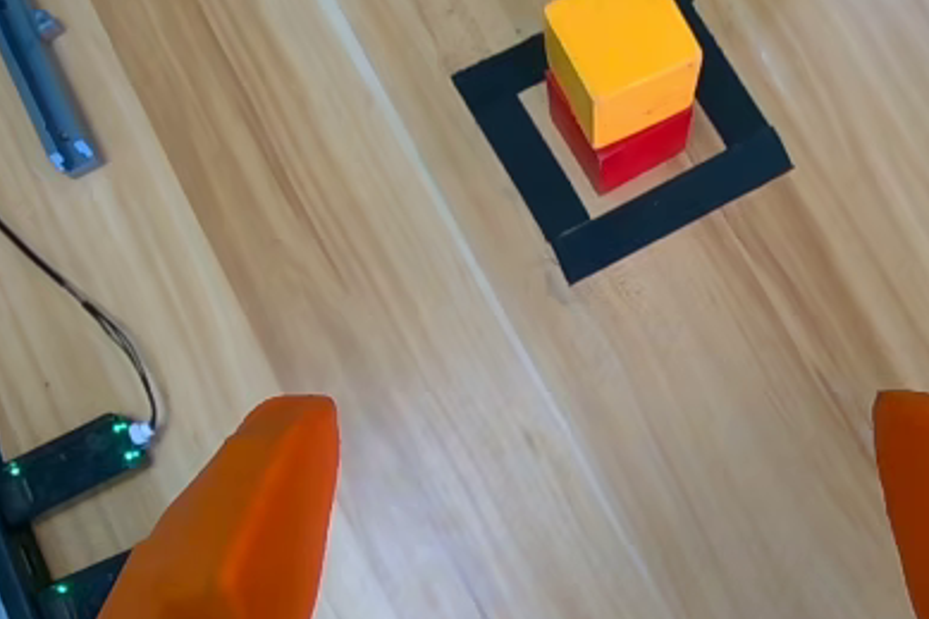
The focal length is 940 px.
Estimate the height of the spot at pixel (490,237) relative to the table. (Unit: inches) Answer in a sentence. Its height is 0.0 inches.
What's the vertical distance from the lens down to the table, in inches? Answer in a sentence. The camera is at 14.2 inches.
